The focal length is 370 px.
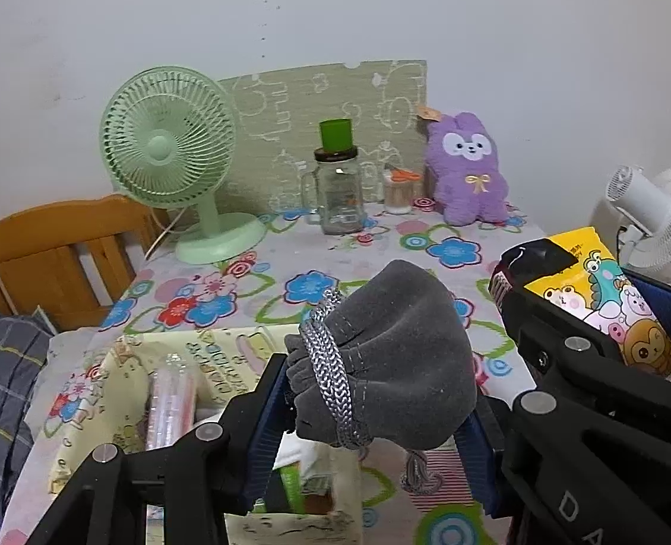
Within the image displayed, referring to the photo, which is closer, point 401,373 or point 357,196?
point 401,373

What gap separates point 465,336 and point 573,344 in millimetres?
32

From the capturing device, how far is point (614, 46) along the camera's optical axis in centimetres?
52.8

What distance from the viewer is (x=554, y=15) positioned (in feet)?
1.690

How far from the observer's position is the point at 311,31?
0.561m

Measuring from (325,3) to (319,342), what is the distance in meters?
0.667

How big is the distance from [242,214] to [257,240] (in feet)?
0.319

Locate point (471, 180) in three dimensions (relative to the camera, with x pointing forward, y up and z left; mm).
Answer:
(575, 157, -229)

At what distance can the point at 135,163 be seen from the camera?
449 mm

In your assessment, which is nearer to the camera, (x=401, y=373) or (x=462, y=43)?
(x=401, y=373)

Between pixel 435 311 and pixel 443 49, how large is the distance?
26.17 inches

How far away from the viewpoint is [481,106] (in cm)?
63.3

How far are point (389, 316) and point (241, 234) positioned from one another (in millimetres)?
550

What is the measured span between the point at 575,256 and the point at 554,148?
0.731m

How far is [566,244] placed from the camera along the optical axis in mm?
119

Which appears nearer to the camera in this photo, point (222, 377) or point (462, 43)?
point (222, 377)

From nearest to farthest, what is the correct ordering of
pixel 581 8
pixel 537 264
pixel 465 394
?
pixel 465 394 → pixel 537 264 → pixel 581 8

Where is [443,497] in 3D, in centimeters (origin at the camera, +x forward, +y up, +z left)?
(22.5, -16.8, -7.7)

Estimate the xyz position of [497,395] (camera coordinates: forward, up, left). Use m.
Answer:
(0.298, -0.114, -0.147)

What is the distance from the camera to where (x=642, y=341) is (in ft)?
0.290

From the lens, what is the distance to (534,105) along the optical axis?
625 millimetres

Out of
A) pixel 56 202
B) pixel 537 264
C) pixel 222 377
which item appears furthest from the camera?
pixel 56 202

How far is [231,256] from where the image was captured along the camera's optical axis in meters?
0.596
